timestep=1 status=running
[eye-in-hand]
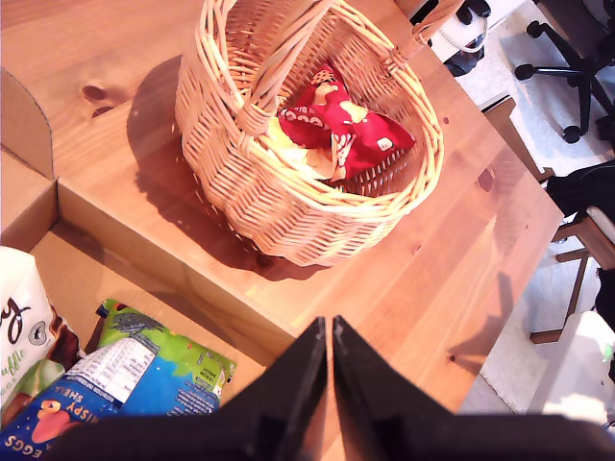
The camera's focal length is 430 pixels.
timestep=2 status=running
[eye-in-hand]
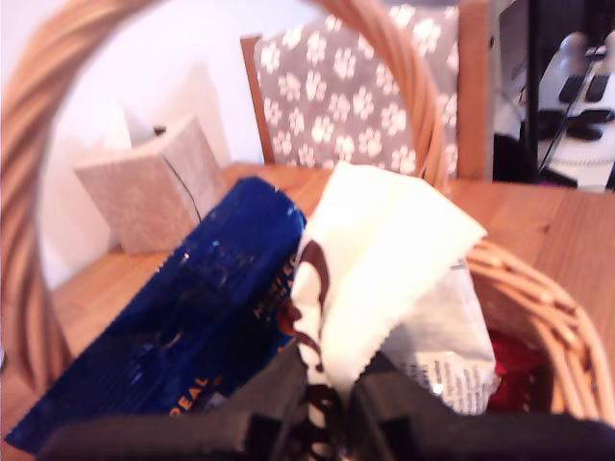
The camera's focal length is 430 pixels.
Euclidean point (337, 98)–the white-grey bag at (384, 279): 461 mm.
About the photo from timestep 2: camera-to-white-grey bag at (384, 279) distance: 94 mm.
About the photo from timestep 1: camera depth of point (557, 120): 2284 mm.
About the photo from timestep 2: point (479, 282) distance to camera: 192 mm.
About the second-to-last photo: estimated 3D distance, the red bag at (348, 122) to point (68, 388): 267 mm.
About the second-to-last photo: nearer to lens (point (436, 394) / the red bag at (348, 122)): The red bag at (348, 122).
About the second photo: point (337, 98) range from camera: 521 mm.
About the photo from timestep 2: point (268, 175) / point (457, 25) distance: 305 mm.
